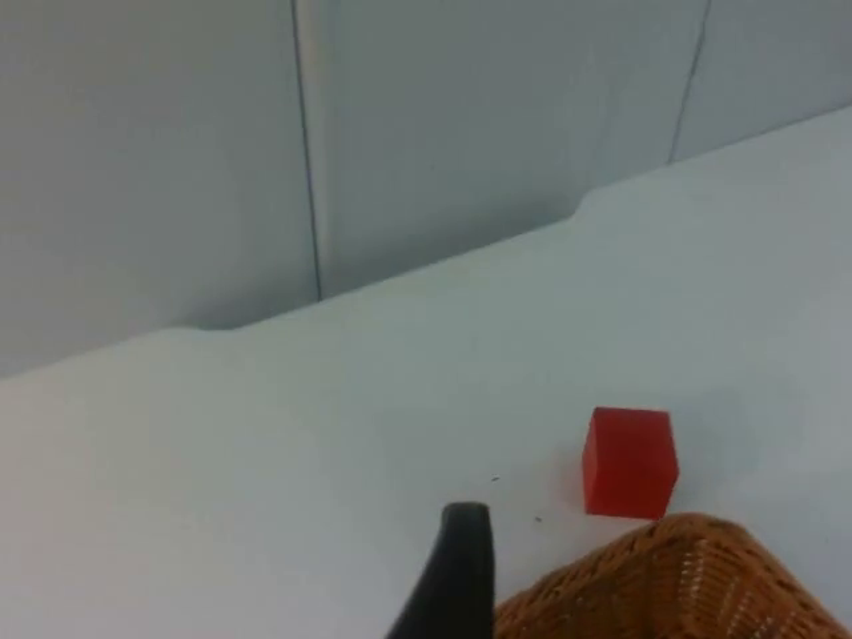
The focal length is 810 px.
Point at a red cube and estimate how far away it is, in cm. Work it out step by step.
Pixel: (630, 461)
Edge pixels: (626, 517), (634, 409)
Span in pixels = √((634 - 626)² + (517 - 409)²) = 108 px
True span ≈ 6.8 cm
Distance = focal length · true span / span in pixels = 810 · 6.8 / 108 = 51.0 cm
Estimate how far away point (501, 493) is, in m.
0.54
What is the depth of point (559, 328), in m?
0.67
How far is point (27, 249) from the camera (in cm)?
55.3
